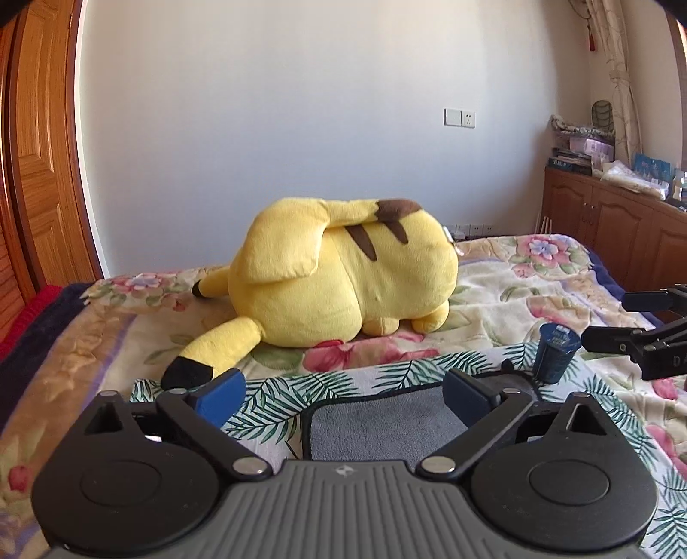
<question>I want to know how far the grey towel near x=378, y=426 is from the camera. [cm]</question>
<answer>Depth: 32.5 cm.</answer>
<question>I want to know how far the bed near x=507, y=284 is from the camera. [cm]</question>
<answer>Depth: 66.5 cm.</answer>
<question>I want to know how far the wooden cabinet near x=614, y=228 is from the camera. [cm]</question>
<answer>Depth: 102.4 cm.</answer>
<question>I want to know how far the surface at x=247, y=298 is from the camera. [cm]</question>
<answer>Depth: 44.5 cm.</answer>
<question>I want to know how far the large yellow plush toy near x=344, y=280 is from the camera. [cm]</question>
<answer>Depth: 47.3 cm.</answer>
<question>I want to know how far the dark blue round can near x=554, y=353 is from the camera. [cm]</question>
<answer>Depth: 34.5 cm.</answer>
